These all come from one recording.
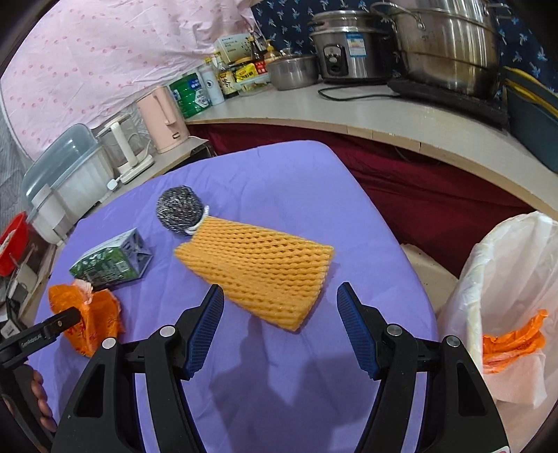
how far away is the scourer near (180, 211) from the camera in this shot 21.5 cm
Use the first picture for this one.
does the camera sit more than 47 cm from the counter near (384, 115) no
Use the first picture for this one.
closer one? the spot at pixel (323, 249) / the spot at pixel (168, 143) the spot at pixel (323, 249)
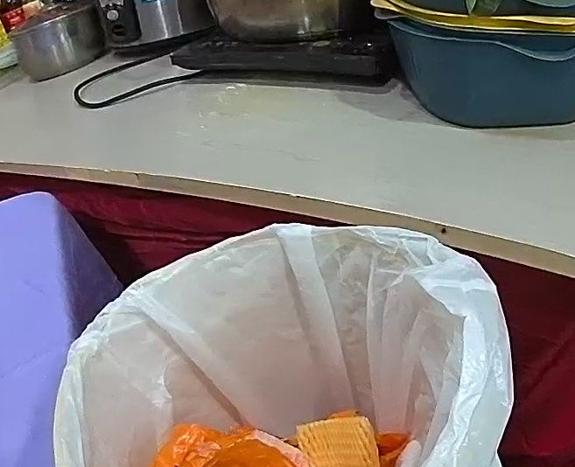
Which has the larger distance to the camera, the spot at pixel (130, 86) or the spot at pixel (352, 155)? the spot at pixel (130, 86)
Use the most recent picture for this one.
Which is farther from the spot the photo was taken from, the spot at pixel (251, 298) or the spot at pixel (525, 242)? the spot at pixel (251, 298)
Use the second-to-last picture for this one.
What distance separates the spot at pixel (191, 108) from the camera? 71.8 cm
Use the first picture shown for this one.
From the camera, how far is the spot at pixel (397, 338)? 6.7 cm
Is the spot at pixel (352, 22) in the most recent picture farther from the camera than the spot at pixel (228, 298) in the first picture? yes
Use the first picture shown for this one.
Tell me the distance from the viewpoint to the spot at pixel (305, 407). 10.0 cm
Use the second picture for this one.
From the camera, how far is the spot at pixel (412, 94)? 53.6 cm
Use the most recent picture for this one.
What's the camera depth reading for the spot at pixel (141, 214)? 56.8 cm
